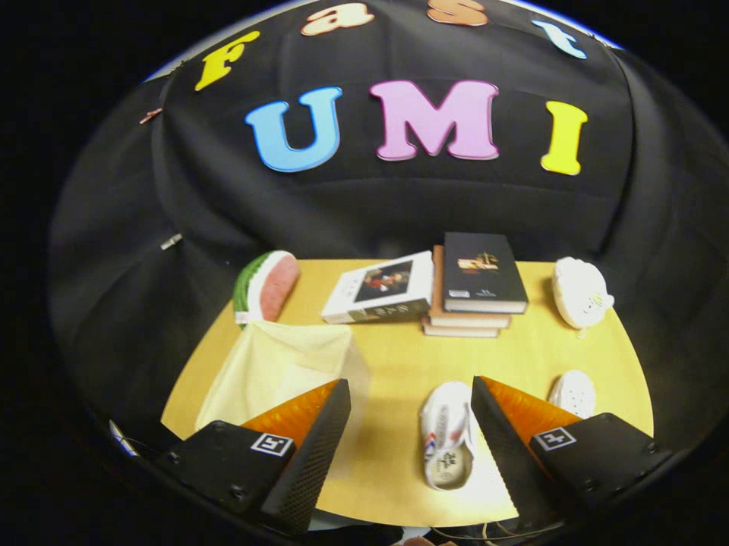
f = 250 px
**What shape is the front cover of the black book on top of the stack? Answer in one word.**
Rectangular

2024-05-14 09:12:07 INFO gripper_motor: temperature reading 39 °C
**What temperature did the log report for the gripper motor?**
The log reported a gripper motor temperature of 39 °C.

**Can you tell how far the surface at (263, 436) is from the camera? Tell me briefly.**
Depth: 7.0 centimeters.

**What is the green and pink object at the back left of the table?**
A watermelon-slice toy

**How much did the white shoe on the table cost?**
I can't tell the shoe's price from the photo.

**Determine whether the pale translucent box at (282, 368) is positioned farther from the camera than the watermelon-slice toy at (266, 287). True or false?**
False.

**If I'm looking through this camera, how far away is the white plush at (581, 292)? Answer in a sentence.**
I'd estimate 39.6 centimeters.

